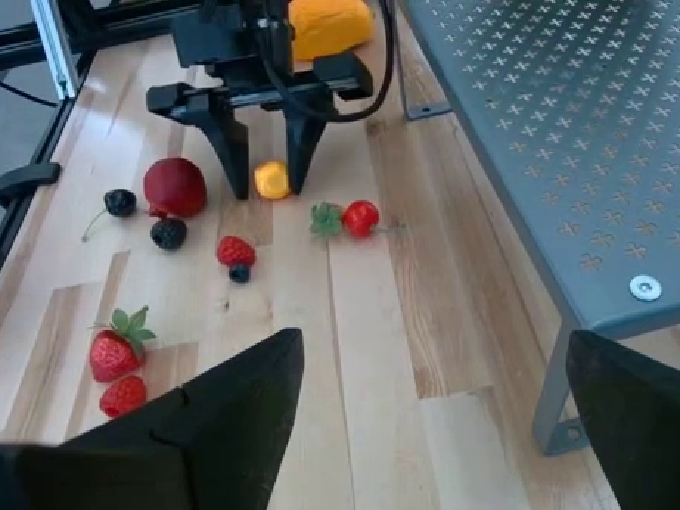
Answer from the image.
- end-effector offset to the small red fruit near (123,398): Left by 0.172 meters, down by 0.118 meters, forward by 0.143 meters.
- the orange-yellow fruit near (270,177) lateral offset: Left by 0.109 meters.
